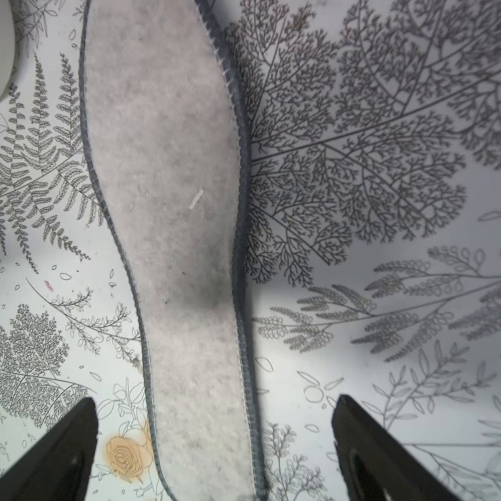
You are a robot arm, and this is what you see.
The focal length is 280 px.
- required gripper move to reach the grey felt insole: Left 25 millimetres, up 82 millimetres, forward 76 millimetres
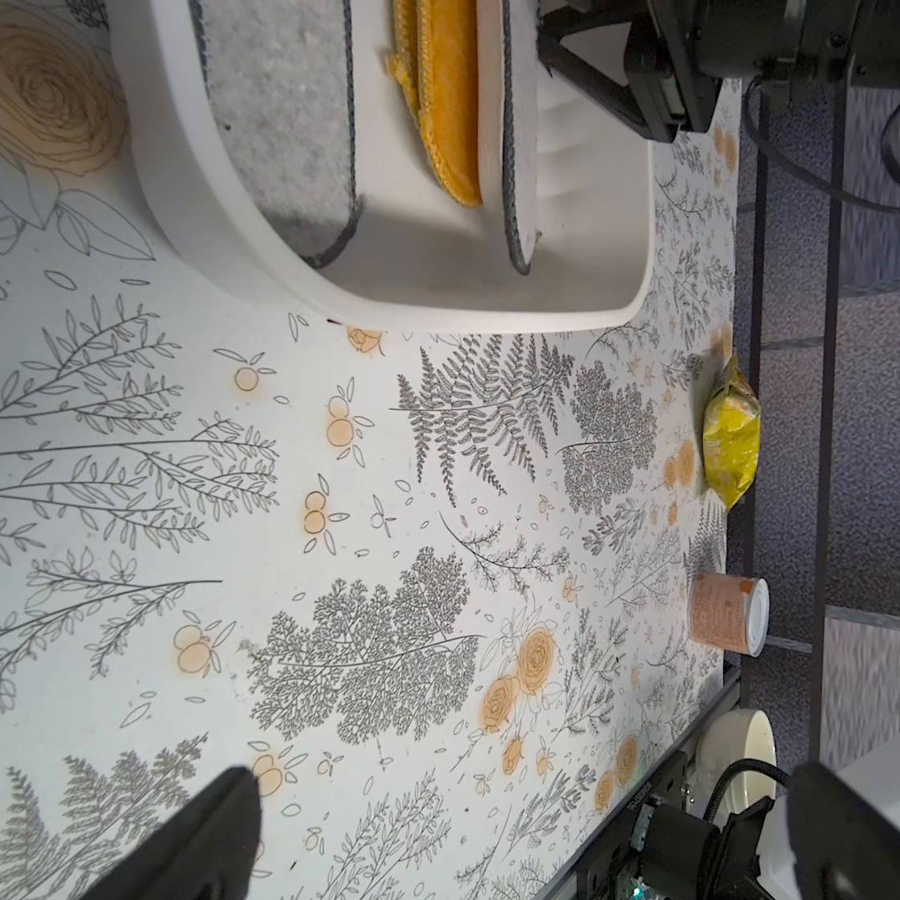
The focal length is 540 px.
- required gripper move to reach the grey felt insole at pixel (x=275, y=45): Left 85 millimetres, up 130 millimetres, forward 174 millimetres
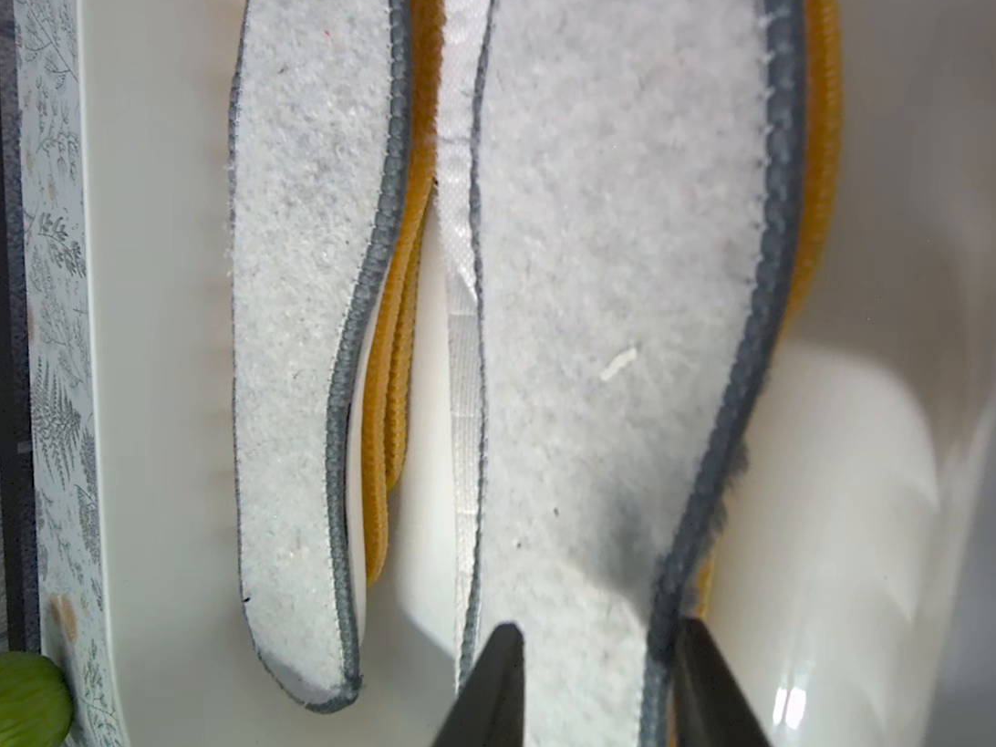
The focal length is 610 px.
- required gripper move to reach the grey felt insole at pixel (x=324, y=65): Left 75 millimetres, up 68 millimetres, forward 117 millimetres
